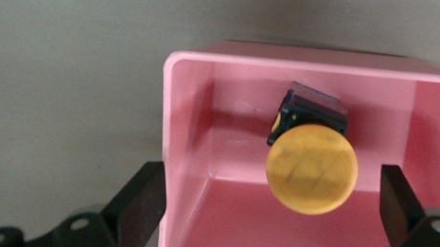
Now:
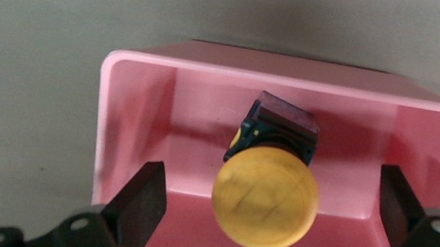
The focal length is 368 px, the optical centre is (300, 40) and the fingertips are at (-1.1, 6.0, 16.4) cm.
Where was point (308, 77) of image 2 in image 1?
[334, 63]
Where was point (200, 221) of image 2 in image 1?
[247, 204]
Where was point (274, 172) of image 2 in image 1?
[319, 145]
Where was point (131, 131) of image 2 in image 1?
[186, 125]
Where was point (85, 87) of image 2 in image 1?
[133, 90]
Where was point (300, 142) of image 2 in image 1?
[333, 122]
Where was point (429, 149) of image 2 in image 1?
out of view
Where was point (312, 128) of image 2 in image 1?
[341, 110]
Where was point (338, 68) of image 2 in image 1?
[360, 55]
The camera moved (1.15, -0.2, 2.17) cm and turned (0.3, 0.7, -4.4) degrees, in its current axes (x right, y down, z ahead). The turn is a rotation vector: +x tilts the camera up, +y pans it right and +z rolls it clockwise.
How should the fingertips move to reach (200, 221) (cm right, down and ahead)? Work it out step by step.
Same point in image 1: (247, 204)
Lens distortion: small
Corrected for the turn = (247, 204) rotated by (-0.3, -0.7, 4.4) degrees = (230, 202)
Disparity in x = 230 - 200 = 30 px
Pixels from centre = 230 - 300 = -70 px
Depth = (focal length · move right - pixels from centre · move ahead) / disparity = (368 · 1.15 - (-70) · 2.17) / 30 = (423.2 - (-151.9)) / 30 = 575.1 / 30 = 19.2 cm
Right of the camera ≈ -5.3 cm
Down from the camera ≈ 9.6 cm
From the fingertips = (right, down, depth) - fingertips = (-5.3, 9.6, 19.2) - (-1.1, 6.0, 16.4) = (-4.2, 3.6, 2.8) cm
Would closing now pinch that exact spot? no
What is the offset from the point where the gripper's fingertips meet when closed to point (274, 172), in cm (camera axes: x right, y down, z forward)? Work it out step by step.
Same point in image 1: (319, 145)
Lens distortion: small
Corrected for the turn = (319, 145) rotated by (-0.3, -0.7, 4.4) degrees = (306, 148)
Disparity in x = 306 - 274 = 32 px
Pixels from centre = 306 - 300 = 6 px
Depth = (focal length · move right - pixels from centre · move ahead) / disparity = (368 · 1.15 - 6 · 2.17) / 32 = (423.2 - 13.02) / 32 = 410.18 / 32 = 12.8 cm
Right of the camera = (x - centre x) · depth / focal length = (274 - 300) · 12.8 / 368 = -0.9 cm
Down from the camera = (y - centre y) · depth / focal length = (172 - 40) · 12.8 / 368 = 4.6 cm
From the fingertips = (right, down, depth) - fingertips = (-0.9, 4.6, 12.8) - (-1.1, 6.0, 16.4) = (0.2, -1.4, -3.6) cm
Would closing now pinch that exact spot? maybe
